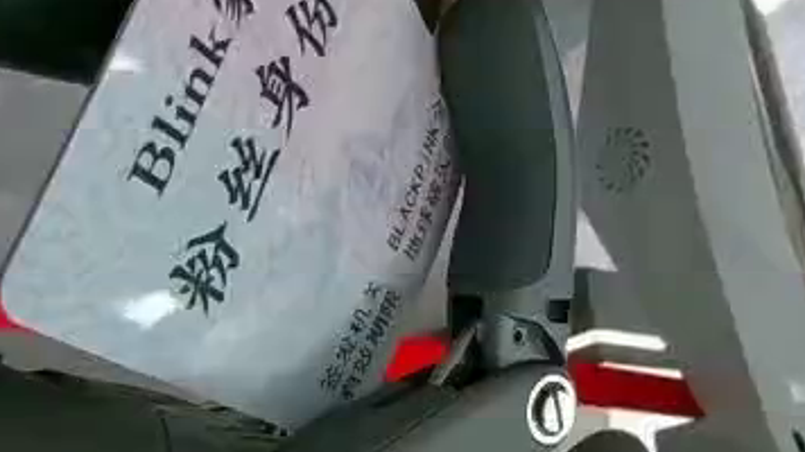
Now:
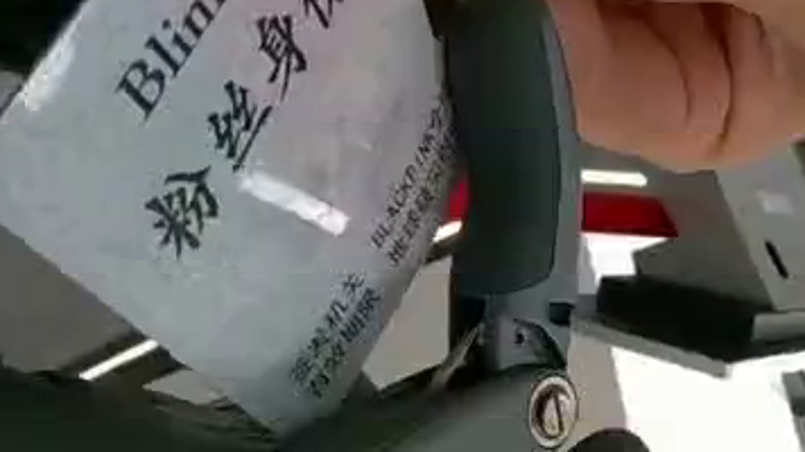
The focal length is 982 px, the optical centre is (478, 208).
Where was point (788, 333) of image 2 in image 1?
out of view
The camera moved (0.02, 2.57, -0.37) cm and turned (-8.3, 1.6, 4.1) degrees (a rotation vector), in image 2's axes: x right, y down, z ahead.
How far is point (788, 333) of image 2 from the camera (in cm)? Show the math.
Match in image 1: out of view, so can't triangulate
Estimated depth ≈ 107.2 cm
